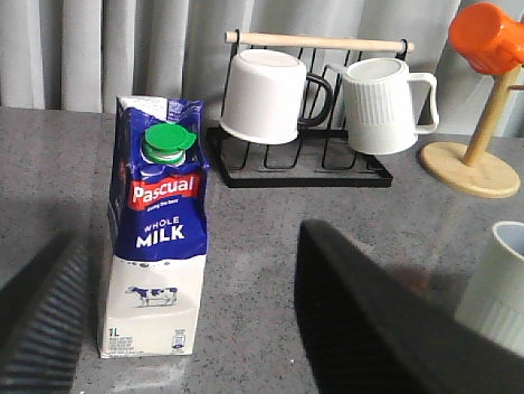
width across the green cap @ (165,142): 3 centimeters.
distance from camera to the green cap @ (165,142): 37 centimeters.
